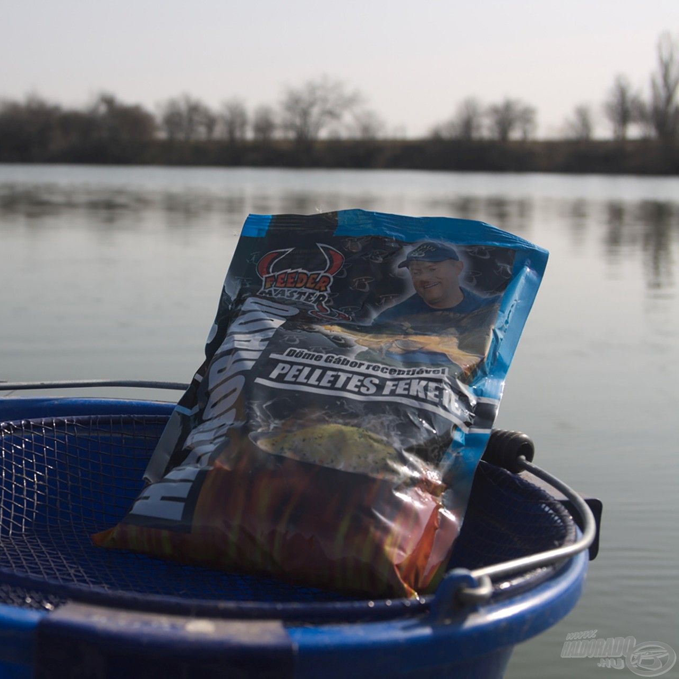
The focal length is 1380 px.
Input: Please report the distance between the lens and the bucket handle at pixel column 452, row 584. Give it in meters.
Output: Roughly 0.61 m
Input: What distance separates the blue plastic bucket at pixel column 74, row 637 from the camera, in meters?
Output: Roughly 0.59 m
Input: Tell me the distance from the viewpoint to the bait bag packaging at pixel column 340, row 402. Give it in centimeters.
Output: Roughly 79 cm
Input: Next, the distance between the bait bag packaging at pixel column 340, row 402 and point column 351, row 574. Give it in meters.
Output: Roughly 0.10 m
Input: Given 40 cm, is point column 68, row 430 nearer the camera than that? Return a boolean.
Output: False
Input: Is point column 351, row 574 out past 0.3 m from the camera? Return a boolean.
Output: True
